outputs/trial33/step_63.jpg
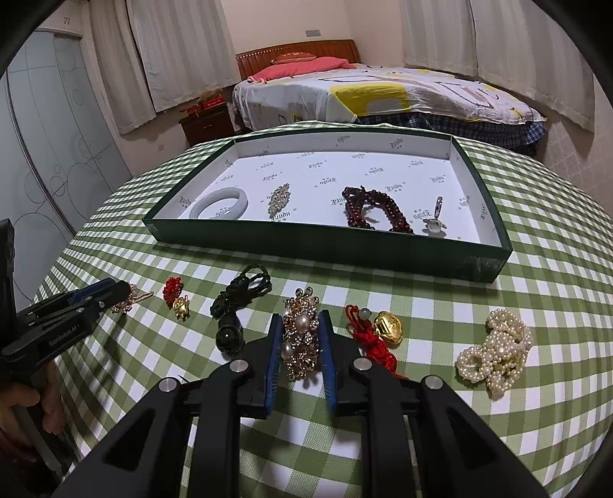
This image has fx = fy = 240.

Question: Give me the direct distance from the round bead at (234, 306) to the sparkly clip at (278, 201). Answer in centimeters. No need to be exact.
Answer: 12 centimetres

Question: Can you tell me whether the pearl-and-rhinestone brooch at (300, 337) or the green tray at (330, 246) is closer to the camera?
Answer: the pearl-and-rhinestone brooch

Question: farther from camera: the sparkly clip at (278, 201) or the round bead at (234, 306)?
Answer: the sparkly clip

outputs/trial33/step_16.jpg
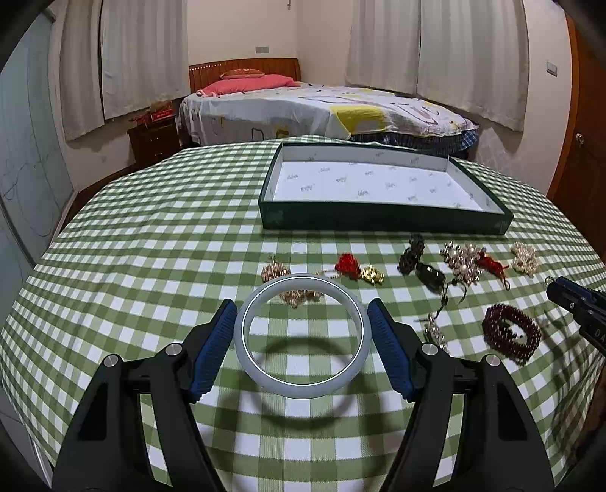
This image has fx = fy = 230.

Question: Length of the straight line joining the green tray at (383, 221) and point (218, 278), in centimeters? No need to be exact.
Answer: 17 centimetres

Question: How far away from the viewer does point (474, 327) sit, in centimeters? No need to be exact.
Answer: 15 centimetres

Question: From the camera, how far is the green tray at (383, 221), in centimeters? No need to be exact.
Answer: 23 centimetres

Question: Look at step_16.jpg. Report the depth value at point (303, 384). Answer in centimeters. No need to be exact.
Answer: 9 centimetres

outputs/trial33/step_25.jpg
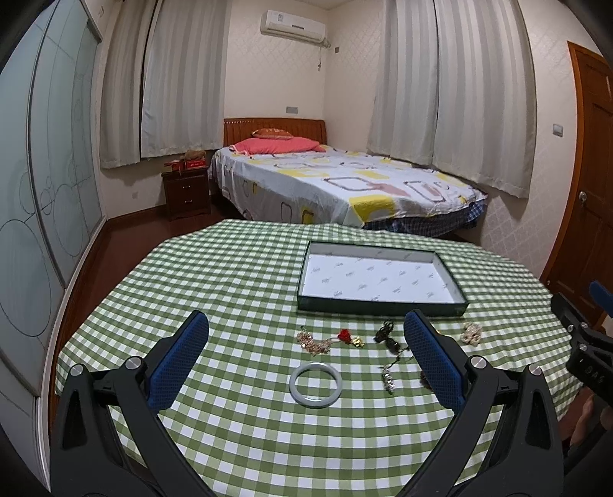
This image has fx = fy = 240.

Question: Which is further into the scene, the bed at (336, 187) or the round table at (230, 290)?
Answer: the bed

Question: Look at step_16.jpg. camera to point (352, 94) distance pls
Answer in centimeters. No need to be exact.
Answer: 110 centimetres

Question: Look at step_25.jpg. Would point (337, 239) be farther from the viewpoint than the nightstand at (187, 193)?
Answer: no

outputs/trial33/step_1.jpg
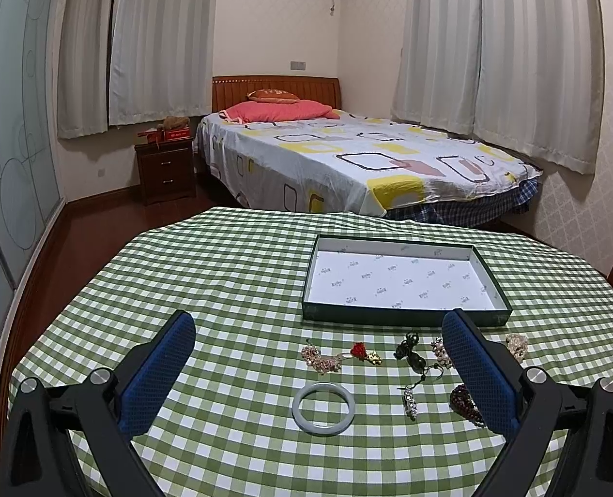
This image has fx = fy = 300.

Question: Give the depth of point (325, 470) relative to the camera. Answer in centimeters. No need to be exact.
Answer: 23 centimetres

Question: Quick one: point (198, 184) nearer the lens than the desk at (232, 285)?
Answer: no

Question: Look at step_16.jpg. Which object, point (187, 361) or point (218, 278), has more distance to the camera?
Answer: point (218, 278)

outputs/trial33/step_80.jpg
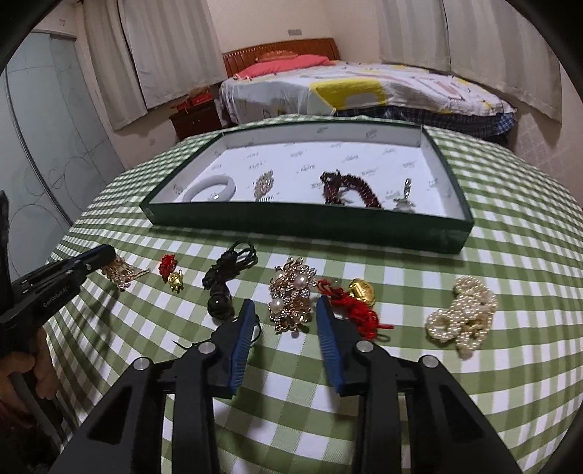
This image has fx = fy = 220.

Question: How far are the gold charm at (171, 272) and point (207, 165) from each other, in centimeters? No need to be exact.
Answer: 22 centimetres

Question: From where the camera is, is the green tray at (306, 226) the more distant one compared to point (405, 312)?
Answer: yes

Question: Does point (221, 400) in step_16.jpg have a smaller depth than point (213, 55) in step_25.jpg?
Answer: yes

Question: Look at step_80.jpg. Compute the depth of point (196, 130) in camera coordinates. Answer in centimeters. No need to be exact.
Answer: 184 centimetres

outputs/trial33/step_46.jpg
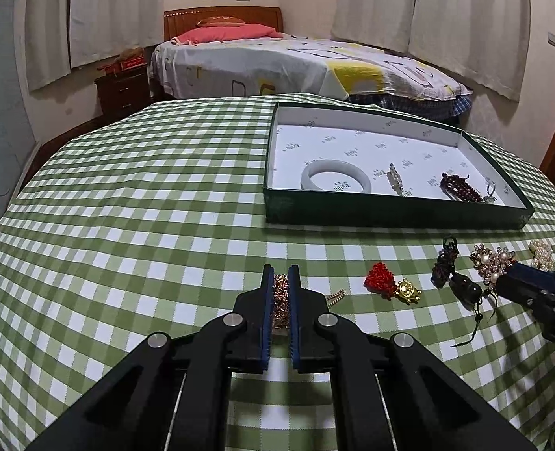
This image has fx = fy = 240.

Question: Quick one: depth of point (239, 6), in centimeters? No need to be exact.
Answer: 174 centimetres

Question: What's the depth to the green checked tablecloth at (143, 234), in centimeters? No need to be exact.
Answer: 18 centimetres

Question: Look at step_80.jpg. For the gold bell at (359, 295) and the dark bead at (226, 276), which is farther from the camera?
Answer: the dark bead

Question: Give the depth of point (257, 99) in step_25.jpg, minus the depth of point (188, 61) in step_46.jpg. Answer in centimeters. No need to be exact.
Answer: 129 centimetres

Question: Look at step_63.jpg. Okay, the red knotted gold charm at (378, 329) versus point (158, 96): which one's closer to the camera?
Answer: the red knotted gold charm at (378, 329)

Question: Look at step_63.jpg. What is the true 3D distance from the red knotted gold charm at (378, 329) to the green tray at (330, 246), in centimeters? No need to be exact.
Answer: 6 centimetres

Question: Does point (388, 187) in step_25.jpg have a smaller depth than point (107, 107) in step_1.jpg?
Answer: yes

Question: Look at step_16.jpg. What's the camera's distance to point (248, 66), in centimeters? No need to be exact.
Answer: 199 centimetres

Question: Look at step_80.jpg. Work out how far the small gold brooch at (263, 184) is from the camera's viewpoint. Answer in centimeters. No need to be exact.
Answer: 24 centimetres

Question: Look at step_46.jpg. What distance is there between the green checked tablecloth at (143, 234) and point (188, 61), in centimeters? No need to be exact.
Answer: 132 centimetres

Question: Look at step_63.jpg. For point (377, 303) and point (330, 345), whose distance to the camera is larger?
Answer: point (377, 303)

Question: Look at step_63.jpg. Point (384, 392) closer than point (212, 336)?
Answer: yes

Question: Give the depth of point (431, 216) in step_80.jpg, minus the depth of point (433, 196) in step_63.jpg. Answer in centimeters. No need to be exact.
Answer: -8 centimetres

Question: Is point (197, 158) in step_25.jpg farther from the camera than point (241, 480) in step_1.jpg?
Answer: yes

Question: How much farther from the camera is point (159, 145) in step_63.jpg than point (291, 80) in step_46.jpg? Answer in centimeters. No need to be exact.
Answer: 140 centimetres

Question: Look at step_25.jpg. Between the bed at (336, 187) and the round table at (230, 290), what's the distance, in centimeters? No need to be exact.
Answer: 65 centimetres

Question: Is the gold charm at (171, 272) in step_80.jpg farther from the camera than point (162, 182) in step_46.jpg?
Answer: no

